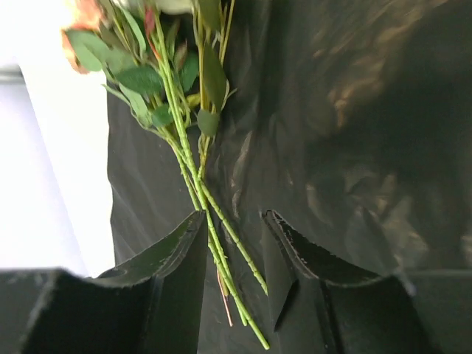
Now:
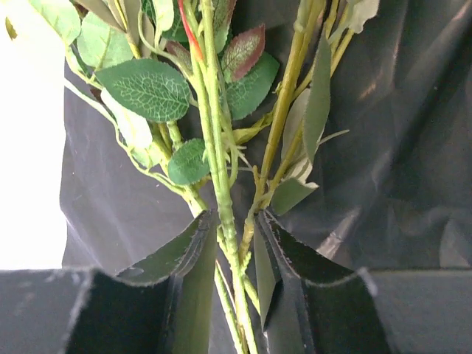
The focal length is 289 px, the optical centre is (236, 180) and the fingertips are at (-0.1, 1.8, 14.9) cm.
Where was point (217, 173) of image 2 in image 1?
[177, 119]
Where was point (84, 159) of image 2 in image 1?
[119, 140]
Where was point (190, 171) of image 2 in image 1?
[163, 119]
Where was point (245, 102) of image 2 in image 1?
[187, 81]
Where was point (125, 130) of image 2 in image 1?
[134, 107]
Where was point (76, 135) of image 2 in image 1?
[114, 124]
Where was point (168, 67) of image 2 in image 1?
[150, 68]
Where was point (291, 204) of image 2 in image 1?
[212, 129]
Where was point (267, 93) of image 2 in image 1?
[196, 74]
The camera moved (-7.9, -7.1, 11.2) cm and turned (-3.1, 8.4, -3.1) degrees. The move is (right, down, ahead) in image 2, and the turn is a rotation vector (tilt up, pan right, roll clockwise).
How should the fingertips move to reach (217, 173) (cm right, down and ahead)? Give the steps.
In image 1: (177, 119)
Lens distortion: small
Corrected for the turn = (177, 119) rotated by (3.1, -8.4, 3.1) degrees = (134, 95)
Disparity in x = 134 − 217 = -83 px
Pixels from centre = 134 − 236 = -102 px
Depth = (focal length × move right − pixels from centre × move ahead) ÷ disparity = (289 × (-7.9) − (-102) × 11.2) ÷ (-83) = (-2283.1 − (-1142.4)) ÷ (-83) = -1140.7 ÷ (-83) = 13.7 cm
Right of the camera = (x − centre x) × depth ÷ focal length = (217 − 236) × 13.7 ÷ 289 = -0.9 cm
Down from the camera = (y − centre y) × depth ÷ focal length = (173 − 180) × 13.7 ÷ 289 = -0.3 cm
From the fingertips = (right, down, depth) − fingertips = (-0.9, -0.3, 13.7) − (-0.1, 1.8, 14.9) = (-0.8, -2.1, -1.2) cm
Between the fingers? no
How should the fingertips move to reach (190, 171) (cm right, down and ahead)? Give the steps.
In image 1: (163, 119)
Lens distortion: small
Corrected for the turn = (163, 119) rotated by (3.1, -8.4, 3.1) degrees = (119, 94)
Disparity in y = 94 − 171 = -77 px
Pixels from centre = 94 − 180 = -86 px
Depth = (focal length × move down − pixels from centre × move ahead) ÷ disparity = (289 × (-7.1) − (-86) × 11.2) ÷ (-77) = (-2051.9 − (-963.2)) ÷ (-77) = -1088.7 ÷ (-77) = 14.1 cm
Right of the camera = (x − centre x) × depth ÷ focal length = (190 − 236) × 14.1 ÷ 289 = -2.2 cm
Down from the camera = (y − centre y) × depth ÷ focal length = (171 − 180) × 14.1 ÷ 289 = -0.4 cm
From the fingertips = (right, down, depth) − fingertips = (-2.2, -0.4, 14.1) − (-0.1, 1.8, 14.9) = (-2.1, -2.2, -0.8) cm
Between the fingers? no
